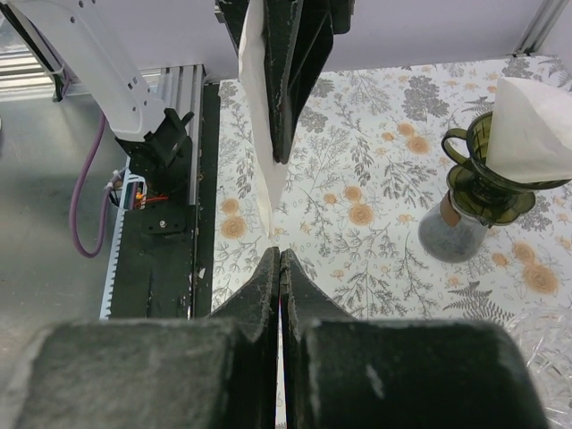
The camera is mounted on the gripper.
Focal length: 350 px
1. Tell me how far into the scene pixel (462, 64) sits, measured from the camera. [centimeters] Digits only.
72.4
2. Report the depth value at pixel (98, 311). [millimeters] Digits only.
490
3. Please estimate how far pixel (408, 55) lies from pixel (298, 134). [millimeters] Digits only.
358
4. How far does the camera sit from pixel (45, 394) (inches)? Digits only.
1.2
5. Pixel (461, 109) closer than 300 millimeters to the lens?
No
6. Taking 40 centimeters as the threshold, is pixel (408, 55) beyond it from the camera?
Yes
